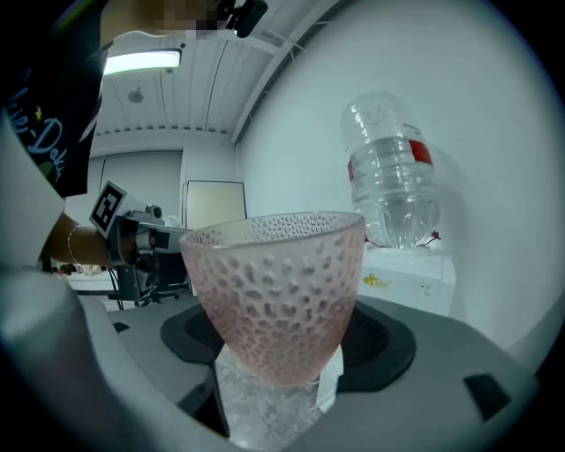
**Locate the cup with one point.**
<277, 297>

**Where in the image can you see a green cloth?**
I can't answer that: there isn't a green cloth in the photo.

